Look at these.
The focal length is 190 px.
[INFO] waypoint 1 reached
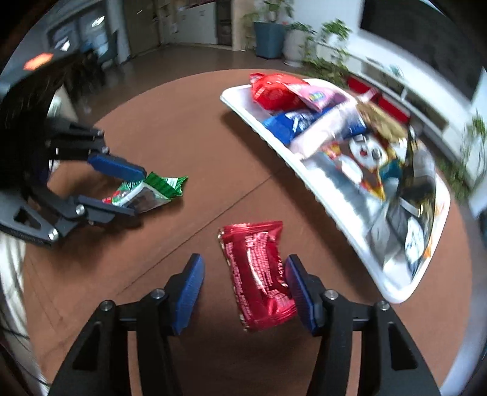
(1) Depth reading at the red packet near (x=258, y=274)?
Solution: ~11.4 centimetres.
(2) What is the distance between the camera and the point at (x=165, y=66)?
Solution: ~169.1 centimetres.
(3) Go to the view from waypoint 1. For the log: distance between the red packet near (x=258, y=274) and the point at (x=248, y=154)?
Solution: ~11.7 centimetres.
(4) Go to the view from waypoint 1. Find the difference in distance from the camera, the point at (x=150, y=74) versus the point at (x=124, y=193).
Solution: ~147.6 centimetres.
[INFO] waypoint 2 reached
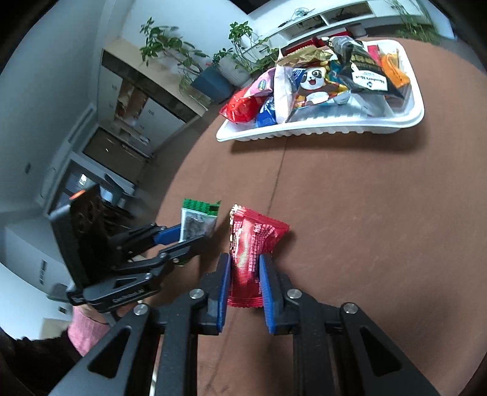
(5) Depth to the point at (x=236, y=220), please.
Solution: ~13.9 centimetres.
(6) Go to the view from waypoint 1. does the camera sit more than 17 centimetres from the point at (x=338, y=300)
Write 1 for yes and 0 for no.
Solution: 0
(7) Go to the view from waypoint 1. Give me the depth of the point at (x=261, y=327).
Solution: ~10.3 centimetres.
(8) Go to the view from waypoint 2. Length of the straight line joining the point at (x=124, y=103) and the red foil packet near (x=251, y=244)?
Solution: ~395.0 centimetres.
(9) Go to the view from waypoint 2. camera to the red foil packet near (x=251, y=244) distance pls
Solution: ~13.2 centimetres.
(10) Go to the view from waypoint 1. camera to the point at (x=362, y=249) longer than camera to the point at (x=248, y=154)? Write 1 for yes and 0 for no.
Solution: 0
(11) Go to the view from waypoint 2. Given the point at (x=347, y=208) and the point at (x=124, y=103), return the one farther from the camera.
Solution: The point at (x=124, y=103).
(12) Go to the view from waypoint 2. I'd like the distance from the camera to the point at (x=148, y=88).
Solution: ~218.0 centimetres.
